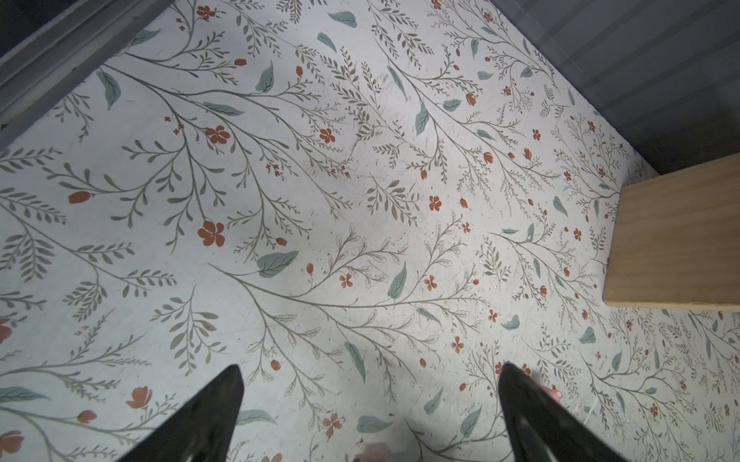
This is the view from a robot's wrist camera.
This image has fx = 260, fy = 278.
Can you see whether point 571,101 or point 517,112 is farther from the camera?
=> point 571,101
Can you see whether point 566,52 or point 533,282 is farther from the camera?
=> point 566,52
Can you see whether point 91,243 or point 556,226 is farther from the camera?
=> point 556,226
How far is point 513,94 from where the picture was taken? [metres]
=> 0.364
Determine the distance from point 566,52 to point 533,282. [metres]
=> 0.382
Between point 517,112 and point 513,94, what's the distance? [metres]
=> 0.027
